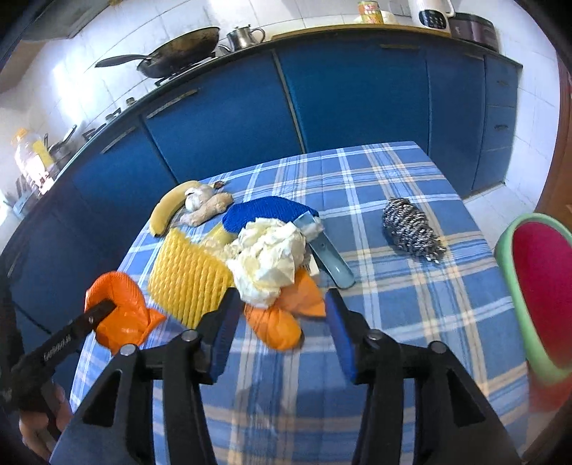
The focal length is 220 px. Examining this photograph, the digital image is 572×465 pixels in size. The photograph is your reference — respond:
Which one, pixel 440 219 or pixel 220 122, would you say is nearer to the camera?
pixel 440 219

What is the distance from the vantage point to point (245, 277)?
0.150 meters

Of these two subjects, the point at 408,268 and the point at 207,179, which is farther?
the point at 207,179

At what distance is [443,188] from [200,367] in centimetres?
31.4

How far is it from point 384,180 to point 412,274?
0.152 meters

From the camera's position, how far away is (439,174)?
0.253 m

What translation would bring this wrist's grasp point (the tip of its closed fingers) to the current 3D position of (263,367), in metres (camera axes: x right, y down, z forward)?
(-0.019, 0.070, 0.027)

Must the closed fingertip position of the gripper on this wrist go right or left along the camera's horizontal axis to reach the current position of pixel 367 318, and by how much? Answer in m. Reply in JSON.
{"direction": "right", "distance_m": 0.066}

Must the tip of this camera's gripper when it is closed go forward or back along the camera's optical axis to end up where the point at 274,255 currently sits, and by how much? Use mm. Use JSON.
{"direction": "forward", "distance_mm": 21}

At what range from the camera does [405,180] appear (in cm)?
26.1

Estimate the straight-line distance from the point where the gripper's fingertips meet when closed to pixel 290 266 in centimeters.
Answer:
3.0

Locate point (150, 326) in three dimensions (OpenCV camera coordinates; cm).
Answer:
(-12.4, 8.3, 16.4)

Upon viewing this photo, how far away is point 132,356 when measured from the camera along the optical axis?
0.059 metres

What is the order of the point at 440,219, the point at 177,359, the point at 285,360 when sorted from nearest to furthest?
the point at 177,359 → the point at 285,360 → the point at 440,219

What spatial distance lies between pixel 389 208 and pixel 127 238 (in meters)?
0.842

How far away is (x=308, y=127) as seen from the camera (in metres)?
0.544

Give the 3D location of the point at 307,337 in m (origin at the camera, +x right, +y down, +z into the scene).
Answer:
(0.019, 0.082, 0.166)

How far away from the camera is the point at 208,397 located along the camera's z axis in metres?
0.144

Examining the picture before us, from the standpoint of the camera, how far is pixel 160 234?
33.0 cm

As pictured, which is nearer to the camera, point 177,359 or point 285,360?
point 177,359

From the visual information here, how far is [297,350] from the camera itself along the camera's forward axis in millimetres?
160

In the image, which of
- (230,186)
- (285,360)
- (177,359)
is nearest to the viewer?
(177,359)

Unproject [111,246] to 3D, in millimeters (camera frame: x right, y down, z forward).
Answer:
(-693, 39, 679)

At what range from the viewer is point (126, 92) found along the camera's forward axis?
2.259ft

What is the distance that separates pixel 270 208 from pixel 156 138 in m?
0.492

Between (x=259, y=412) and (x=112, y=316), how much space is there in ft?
0.541

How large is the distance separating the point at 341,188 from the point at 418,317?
0.633 feet
